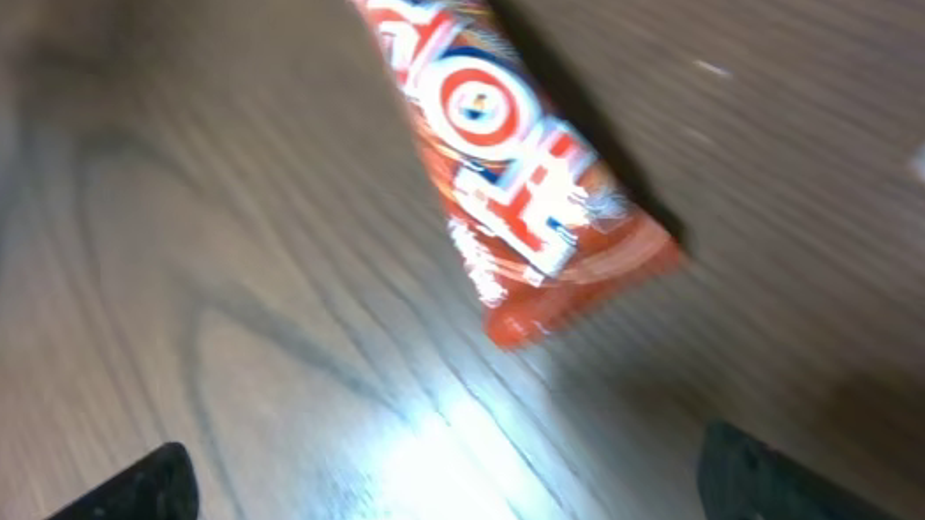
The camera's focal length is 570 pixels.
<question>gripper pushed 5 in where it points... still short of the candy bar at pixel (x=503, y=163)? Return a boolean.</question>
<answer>False</answer>
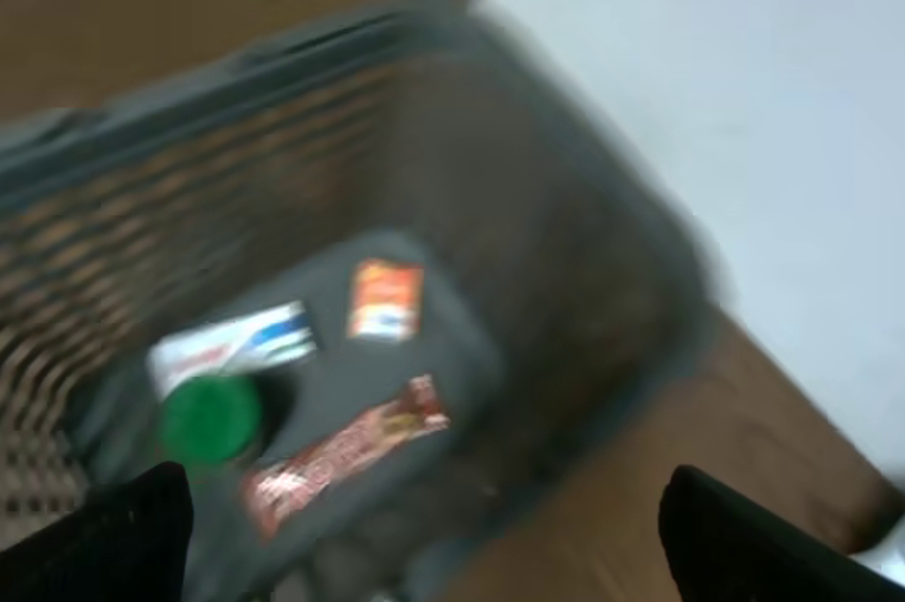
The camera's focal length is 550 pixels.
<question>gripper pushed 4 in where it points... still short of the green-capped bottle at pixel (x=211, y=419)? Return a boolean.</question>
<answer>True</answer>
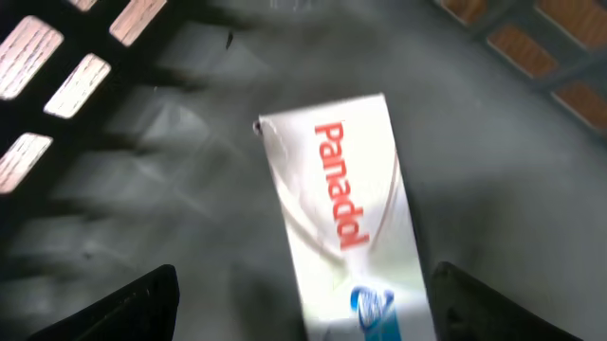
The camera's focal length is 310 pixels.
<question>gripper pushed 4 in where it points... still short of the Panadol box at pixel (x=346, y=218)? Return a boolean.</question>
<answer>False</answer>
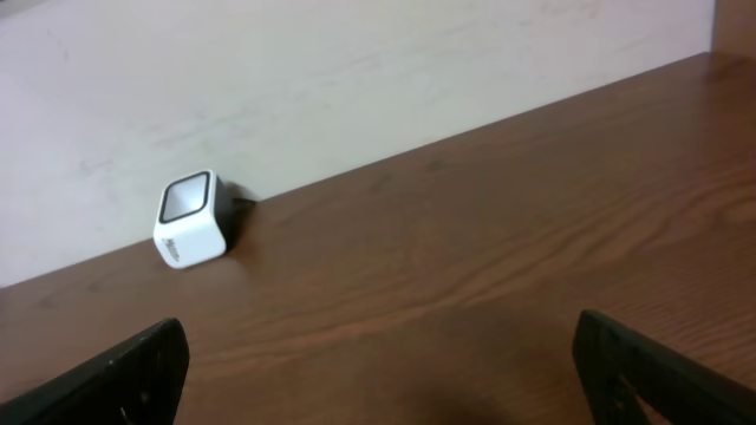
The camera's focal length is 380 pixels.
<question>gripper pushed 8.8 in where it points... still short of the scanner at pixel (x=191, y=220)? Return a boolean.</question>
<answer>True</answer>
